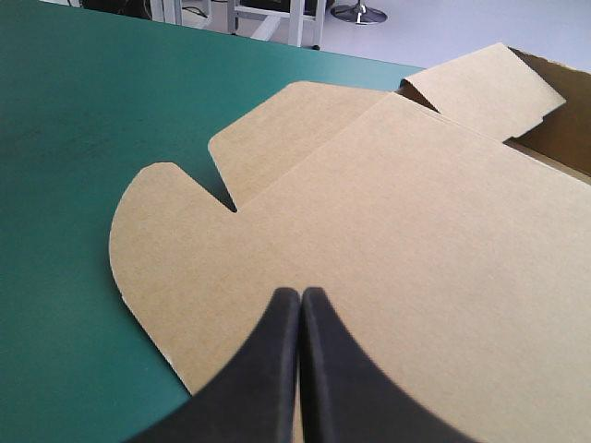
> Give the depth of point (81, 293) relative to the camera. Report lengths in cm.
32
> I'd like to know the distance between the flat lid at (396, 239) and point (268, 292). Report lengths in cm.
9
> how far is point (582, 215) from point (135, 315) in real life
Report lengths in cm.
30
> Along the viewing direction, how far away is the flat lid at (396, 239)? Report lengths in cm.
31
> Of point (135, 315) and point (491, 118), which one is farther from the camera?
point (491, 118)
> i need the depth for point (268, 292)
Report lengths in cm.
30
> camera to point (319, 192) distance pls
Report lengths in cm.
35
